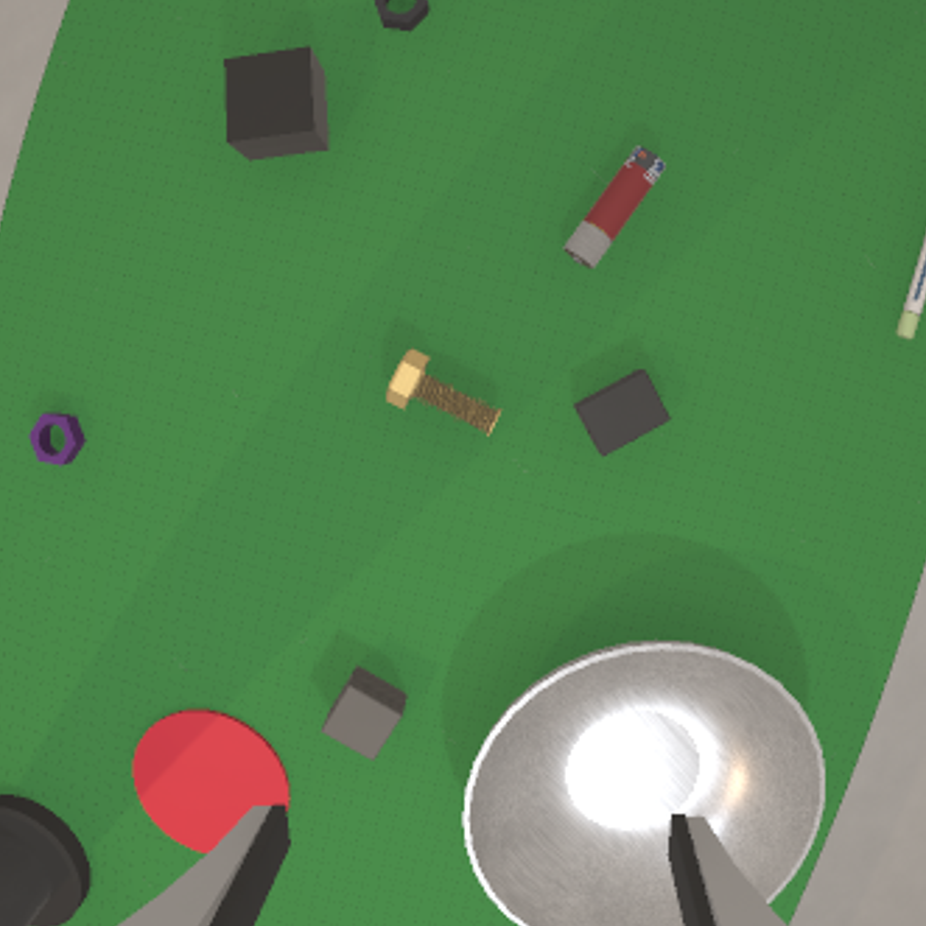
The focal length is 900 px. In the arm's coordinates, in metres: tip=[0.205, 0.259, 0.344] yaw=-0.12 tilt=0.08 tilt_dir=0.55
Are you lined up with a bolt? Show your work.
Bolt: at (437, 393)
Spot straight below the gripper: (482, 508)
Offset right in the picture ≈ -0.022 m
Offset up in the picture ≈ 0.060 m
Picture right, in the arm's axes = (cos(yaw), sin(yaw)) = (cos(-0.12), sin(-0.12)) = (0.993, -0.120)
Picture up, in the arm's axes = (-sin(yaw), cos(yaw)) = (0.120, 0.993)
Move = offset right × picture right + offset up × picture up = -0.022 × (0.993, -0.120) + 0.060 × (0.120, 0.993) = (-0.015, 0.062) m
Goal = tip + move = (0.205, 0.259) + (-0.015, 0.062) = (0.190, 0.321) m
Length of the move = √((-0.015)² + 0.062²) = 0.064 m
Lined up (within 0.02 m)? 0.064 ≥ 0.02, so no
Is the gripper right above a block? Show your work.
Block: at (622, 412)
Spot straight below the gripper: (482, 508)
Offset right in the picture ≈ 0.067 m
Offset up in the picture ≈ 0.050 m
Picture right, in the arm's axes = (cos(yaw), sin(yaw)) = (cos(-0.12), sin(-0.12)) = (0.993, -0.120)
Picture up, in the arm's axes = (-sin(yaw), cos(yaw)) = (0.120, 0.993)
Move = offset right × picture right + offset up × picture up = 0.067 × (0.993, -0.120) + 0.050 × (0.120, 0.993) = (0.073, 0.042) m
Goal = tip + move = (0.205, 0.259) + (0.073, 0.042) = (0.278, 0.301) m
Length of the move = √(0.073² + 0.042²) = 0.084 m
Lined up (within 0.02 m)? 0.084 ≥ 0.02, so no
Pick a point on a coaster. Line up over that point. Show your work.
Coaster: at (205, 776)
Spot straight below the gripper: (482, 508)
Offset right in the picture ≈ -0.158 m
Offset up in the picture ≈ -0.156 m
Picture right, in the arm's axes = (cos(yaw), sin(yaw)) = (cos(-0.12), sin(-0.12)) = (0.993, -0.120)
Picture up, in the arm's axes = (-sin(yaw), cos(yaw)) = (0.120, 0.993)
Move = offset right × picture right + offset up × picture up = -0.158 × (0.993, -0.120) + (-0.156) × (0.120, 0.993) = (-0.176, -0.136) m
Goal = tip + move = (0.205, 0.259) + (-0.176, -0.136) = (0.029, 0.123) m
Length of the move = √((-0.176)² + (-0.136)²) = 0.222 m
Already lined up (within 0.02 m)? 0.222 ≥ 0.02, so no
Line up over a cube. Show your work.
Cube: at (275, 104)
Spot straight below the gripper: (482, 508)
Offset right in the picture ≈ -0.099 m
Offset up in the picture ≈ 0.198 m
Picture right, in the arm's axes = (cos(yaw), sin(yaw)) = (cos(-0.12), sin(-0.12)) = (0.993, -0.120)
Picture up, in the arm's axes = (-sin(yaw), cos(yaw)) = (0.120, 0.993)
Move = offset right × picture right + offset up × picture up = -0.099 × (0.993, -0.120) + 0.198 × (0.120, 0.993) = (-0.075, 0.208) m
Goal = tip + move = (0.205, 0.259) + (-0.075, 0.208) = (0.130, 0.467) m
Length of the move = √((-0.075)² + 0.208²) = 0.221 m
Already lined up (within 0.02 m)? 0.221 ≥ 0.02, so no
